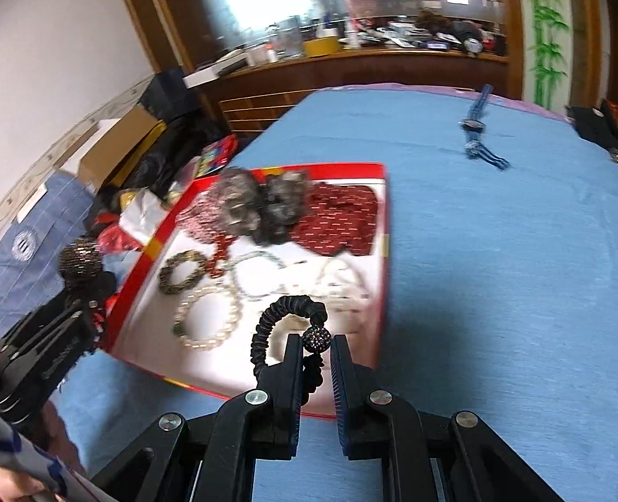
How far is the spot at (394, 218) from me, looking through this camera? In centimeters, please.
28.2 cm
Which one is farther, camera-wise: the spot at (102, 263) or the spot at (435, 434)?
the spot at (102, 263)
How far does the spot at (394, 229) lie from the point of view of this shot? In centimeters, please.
27.3 cm
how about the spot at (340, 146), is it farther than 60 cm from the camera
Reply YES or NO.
NO
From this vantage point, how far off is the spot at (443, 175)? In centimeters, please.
31.4 cm
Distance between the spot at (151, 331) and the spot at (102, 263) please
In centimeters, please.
9.6 cm
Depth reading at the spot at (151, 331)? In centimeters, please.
24.7 cm
